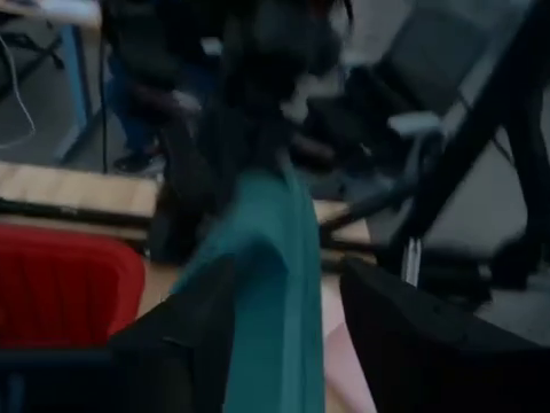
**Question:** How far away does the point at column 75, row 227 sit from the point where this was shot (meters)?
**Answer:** The point at column 75, row 227 sits about 0.625 m away.

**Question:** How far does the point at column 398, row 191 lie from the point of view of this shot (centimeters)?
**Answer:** Depth: 54.7 cm.

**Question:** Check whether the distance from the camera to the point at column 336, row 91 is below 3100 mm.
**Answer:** Yes.

